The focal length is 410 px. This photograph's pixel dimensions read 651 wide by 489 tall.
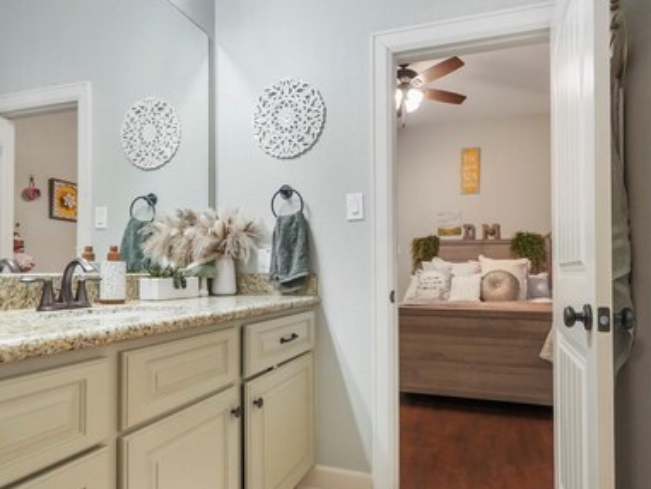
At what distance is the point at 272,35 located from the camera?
2.06 meters

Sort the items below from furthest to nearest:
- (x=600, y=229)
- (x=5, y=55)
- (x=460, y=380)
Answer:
1. (x=460, y=380)
2. (x=5, y=55)
3. (x=600, y=229)

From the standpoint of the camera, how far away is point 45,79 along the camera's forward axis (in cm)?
142

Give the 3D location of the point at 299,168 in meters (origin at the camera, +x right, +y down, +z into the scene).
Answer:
(-0.09, -0.33, 1.93)

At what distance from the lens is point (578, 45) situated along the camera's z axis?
3.40 feet

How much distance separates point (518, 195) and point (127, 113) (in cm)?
425

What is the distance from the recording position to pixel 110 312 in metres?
1.30

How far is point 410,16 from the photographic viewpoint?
1791 mm

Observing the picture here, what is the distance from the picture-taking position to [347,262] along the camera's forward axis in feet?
5.96

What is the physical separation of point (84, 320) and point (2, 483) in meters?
0.42

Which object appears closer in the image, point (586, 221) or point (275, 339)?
point (586, 221)

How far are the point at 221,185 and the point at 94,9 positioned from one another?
0.77 m

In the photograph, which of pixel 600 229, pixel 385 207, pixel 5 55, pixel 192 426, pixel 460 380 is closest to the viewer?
pixel 600 229

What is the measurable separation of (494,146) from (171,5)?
3969mm

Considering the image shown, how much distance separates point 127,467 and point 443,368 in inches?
90.0

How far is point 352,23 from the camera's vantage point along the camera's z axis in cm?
189

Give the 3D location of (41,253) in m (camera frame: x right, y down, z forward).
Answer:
(-0.87, 0.04, 1.41)

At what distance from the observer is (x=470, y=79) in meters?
3.88

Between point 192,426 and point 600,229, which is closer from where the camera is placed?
point 600,229

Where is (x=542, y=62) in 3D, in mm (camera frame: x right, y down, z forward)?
(1861, -1517, 3445)

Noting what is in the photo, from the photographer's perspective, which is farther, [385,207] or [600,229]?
[385,207]

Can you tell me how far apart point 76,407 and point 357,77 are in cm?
159

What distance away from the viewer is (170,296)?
5.60ft
